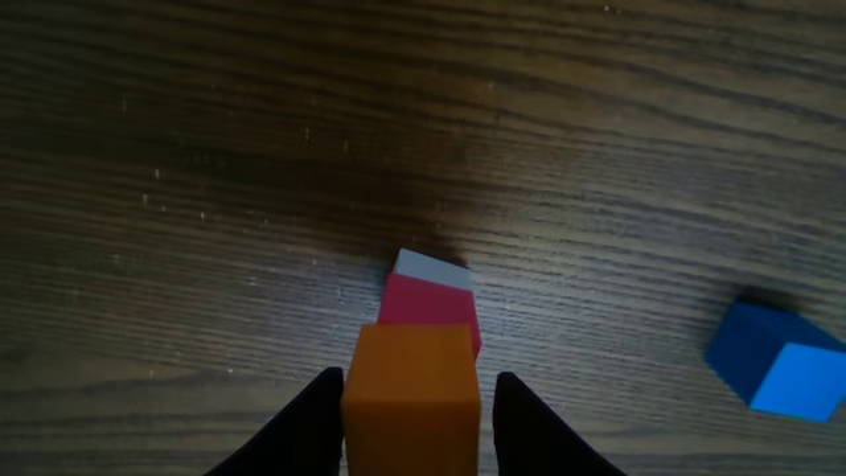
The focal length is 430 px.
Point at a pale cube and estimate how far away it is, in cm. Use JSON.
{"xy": [434, 269], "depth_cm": 14.2}
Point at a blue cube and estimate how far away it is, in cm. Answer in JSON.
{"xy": [777, 360], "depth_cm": 13.2}
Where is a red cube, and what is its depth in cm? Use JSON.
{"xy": [428, 304], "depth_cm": 11.9}
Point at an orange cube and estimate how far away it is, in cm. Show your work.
Location: (410, 403)
Edge pixels: (341, 399), (480, 399)
Span in pixels = 480 − 341 = 139 px
Actual span ≈ 2.5 cm
Distance = focal length × actual span ÷ span in pixels = 430 × 2.5 ÷ 139 = 7.7 cm
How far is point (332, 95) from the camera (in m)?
0.135
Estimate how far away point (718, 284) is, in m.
0.151
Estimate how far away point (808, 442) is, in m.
0.173
